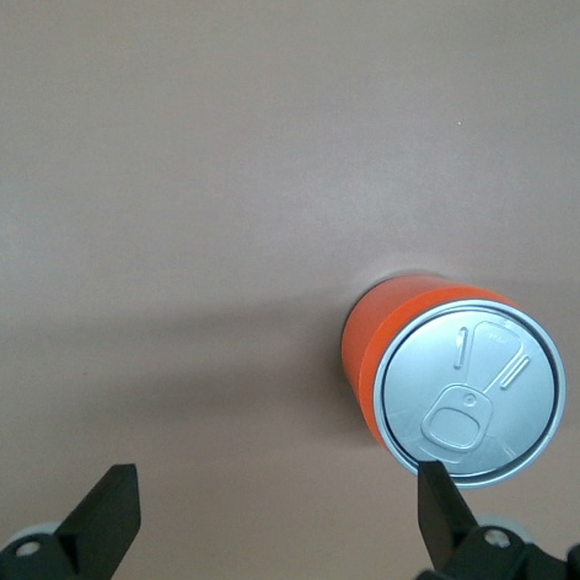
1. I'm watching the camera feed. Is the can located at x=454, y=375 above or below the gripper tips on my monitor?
Above
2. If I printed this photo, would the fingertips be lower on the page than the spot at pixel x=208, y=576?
No
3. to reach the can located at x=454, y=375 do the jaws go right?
Yes
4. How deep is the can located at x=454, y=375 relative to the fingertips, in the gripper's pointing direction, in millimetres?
233
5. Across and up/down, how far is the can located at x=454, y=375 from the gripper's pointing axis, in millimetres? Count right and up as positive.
(134, -34)
